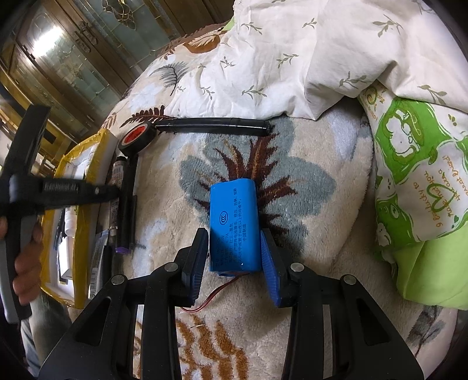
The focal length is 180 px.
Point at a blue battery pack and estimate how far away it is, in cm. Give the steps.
Position in the image: (234, 230)
Endpoints: (210, 228), (258, 225)
Size in the image = √((258 - 210)² + (228 - 225)²) = 48 px
Real size ≈ 3.2 cm
Depth = focal length · real size / size in the image = 180 · 3.2 / 48 = 12.0 cm
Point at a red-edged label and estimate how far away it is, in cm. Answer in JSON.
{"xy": [137, 131], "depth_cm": 21.9}
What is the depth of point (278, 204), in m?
0.124
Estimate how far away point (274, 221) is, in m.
0.119
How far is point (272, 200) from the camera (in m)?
0.127
